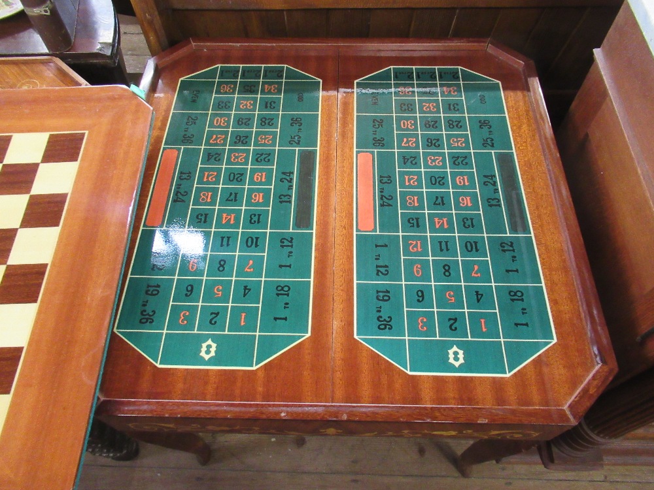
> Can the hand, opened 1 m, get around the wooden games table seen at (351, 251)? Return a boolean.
true
